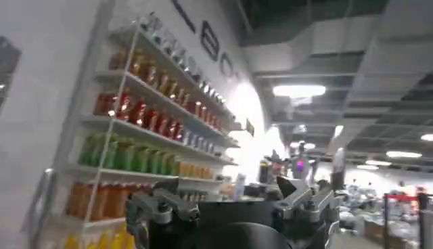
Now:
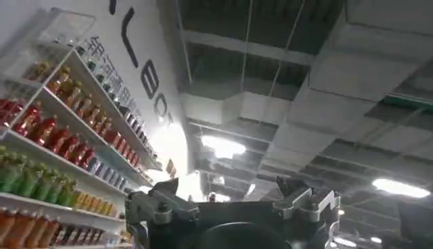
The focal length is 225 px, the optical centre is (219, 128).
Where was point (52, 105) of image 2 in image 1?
[138, 89]
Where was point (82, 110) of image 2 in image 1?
[162, 87]
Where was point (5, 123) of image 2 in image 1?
[110, 113]
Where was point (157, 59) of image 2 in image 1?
[210, 18]
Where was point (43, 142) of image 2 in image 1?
[141, 123]
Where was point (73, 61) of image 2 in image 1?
[142, 42]
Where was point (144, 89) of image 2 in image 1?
[207, 54]
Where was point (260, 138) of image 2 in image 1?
[342, 72]
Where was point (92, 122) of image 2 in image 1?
[173, 97]
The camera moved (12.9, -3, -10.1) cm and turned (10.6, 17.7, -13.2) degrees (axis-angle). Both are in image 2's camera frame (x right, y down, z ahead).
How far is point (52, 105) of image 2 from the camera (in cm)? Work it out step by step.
Match in image 1: (138, 89)
Lens distortion: small
Corrected for the turn = (138, 89) rotated by (-10.6, -17.7, 13.2) degrees = (59, 99)
Disparity in x = 59 − 52 = 7 px, too small to triangulate
Estimated depth ≈ 151.2 cm
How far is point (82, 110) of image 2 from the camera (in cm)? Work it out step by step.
Match in image 1: (162, 87)
Lens distortion: small
Corrected for the turn = (162, 87) rotated by (-10.6, -17.7, 13.2) degrees = (90, 105)
Disparity in x = 90 − 82 = 8 px, too small to triangulate
Estimated depth ≈ 178.0 cm
